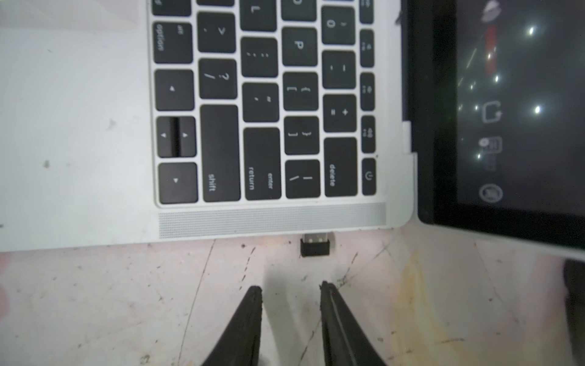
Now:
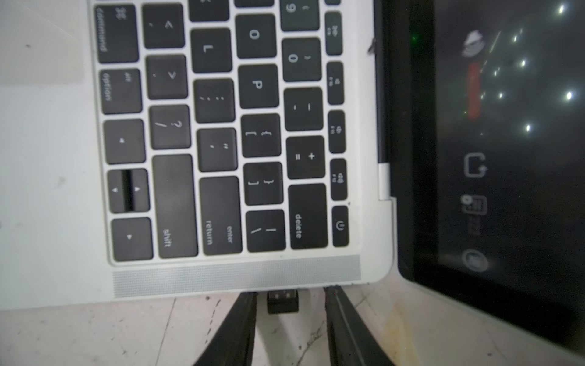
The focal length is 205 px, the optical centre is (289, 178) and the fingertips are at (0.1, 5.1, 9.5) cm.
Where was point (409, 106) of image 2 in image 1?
[431, 70]
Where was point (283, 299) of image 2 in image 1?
[316, 243]
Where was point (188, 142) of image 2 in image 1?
[234, 94]
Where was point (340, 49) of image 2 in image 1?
[371, 19]
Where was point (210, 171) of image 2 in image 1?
[253, 122]
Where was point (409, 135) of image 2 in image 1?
[430, 94]
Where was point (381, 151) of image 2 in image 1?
[405, 110]
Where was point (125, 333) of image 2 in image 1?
[161, 279]
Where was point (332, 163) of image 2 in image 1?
[363, 119]
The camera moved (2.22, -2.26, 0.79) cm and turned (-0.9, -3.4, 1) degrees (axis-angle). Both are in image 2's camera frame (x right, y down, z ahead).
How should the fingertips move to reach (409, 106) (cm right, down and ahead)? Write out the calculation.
Match in image 1: (431, 70)
Lens distortion: small
Corrected for the turn = (431, 70) rotated by (0.9, 3.4, -1) degrees = (449, 58)
Shift in y = 58 - 106 = -48 px
Pixels from centre = 58 - 178 = -120 px
Depth = (focal length · move down - pixels from centre · move ahead) / shift = (205 · (-2.26) - (-120) · 0.79) / (-48) = (-463.3 - (-94.8)) / (-48) = -368.5 / (-48) = 7.7 cm
Right of the camera ≈ 4.5 cm
Down from the camera ≈ -2.5 cm
From the fingertips = (right, down, depth) - fingertips = (4.5, -2.5, 7.7) - (0.1, 5.1, 9.5) = (4.4, -7.6, -1.8) cm
Is that point where the fingertips would close? no
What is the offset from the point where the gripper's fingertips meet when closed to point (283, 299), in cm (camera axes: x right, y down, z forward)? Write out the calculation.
Match in image 1: (316, 243)
Lens distortion: small
Corrected for the turn = (316, 243) rotated by (0.9, 3.4, -1) degrees = (329, 240)
Shift in y = 240 - 299 = -59 px
Pixels from centre = 240 - 178 = 62 px
Depth = (focal length · move down - pixels from centre · move ahead) / shift = (205 · (-2.26) - 62 · 0.79) / (-59) = (-463.3 - 48.98) / (-59) = -512.28 / (-59) = 8.7 cm
Right of the camera ≈ -0.3 cm
Down from the camera ≈ 4.8 cm
From the fingertips = (right, down, depth) - fingertips = (-0.3, 4.8, 8.7) - (0.1, 5.1, 9.5) = (-0.4, -0.3, -0.8) cm
Is that point where the fingertips would close? yes
